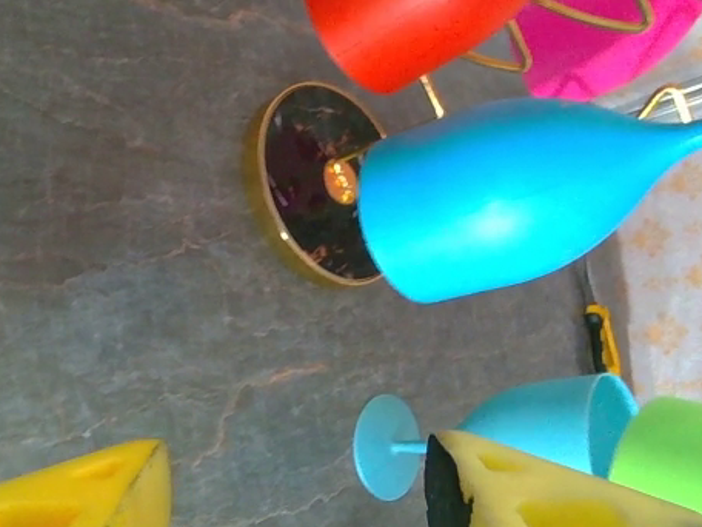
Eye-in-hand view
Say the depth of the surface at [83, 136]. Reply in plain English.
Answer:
Looks like 32.5 cm.
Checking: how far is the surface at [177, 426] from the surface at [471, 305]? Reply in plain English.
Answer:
Roughly 33.0 cm in a straight line.
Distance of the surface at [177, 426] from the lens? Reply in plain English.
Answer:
I'd say 33.5 cm.
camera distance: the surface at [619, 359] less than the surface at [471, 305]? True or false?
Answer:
false
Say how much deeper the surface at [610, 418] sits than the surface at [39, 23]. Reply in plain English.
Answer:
by 7.3 cm
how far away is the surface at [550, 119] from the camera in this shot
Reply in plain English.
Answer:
About 23.1 cm from the camera.
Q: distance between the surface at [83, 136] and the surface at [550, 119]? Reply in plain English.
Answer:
Best guess: 24.3 cm.
